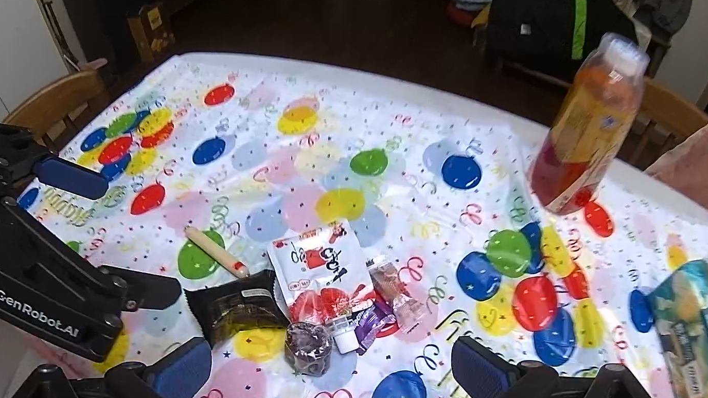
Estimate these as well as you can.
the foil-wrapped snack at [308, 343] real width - 3.3 centimetres
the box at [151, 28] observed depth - 181.6 centimetres
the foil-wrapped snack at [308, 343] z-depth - 26.1 centimetres
